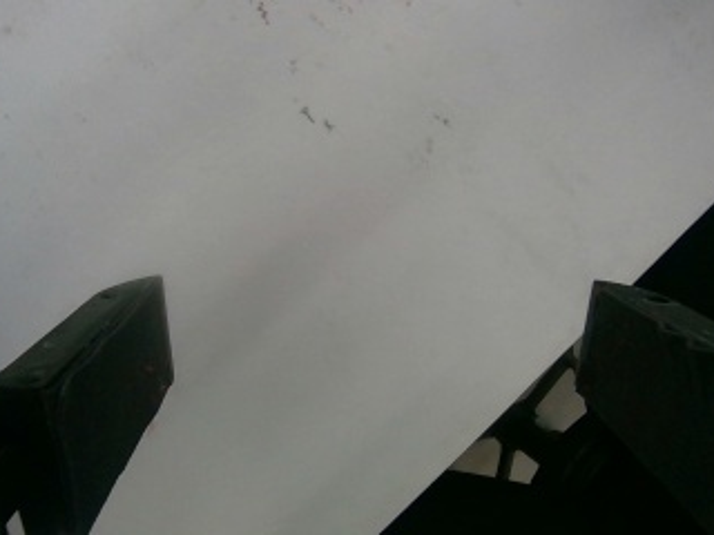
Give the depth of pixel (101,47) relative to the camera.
approximately 21.2 cm
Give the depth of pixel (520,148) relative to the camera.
approximately 26.7 cm
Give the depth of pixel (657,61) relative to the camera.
approximately 29.1 cm
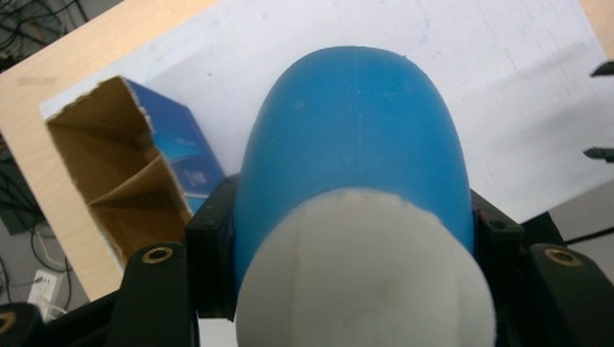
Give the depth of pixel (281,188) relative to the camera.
approximately 7.4 cm
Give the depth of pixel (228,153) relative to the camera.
approximately 48.5 cm
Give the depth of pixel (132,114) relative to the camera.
approximately 39.8 cm
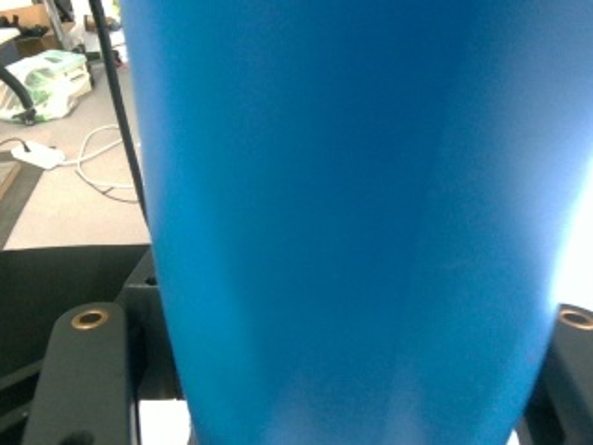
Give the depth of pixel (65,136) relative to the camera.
approximately 216.8 cm
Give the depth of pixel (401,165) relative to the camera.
approximately 4.0 cm
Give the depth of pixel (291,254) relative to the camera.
approximately 4.5 cm
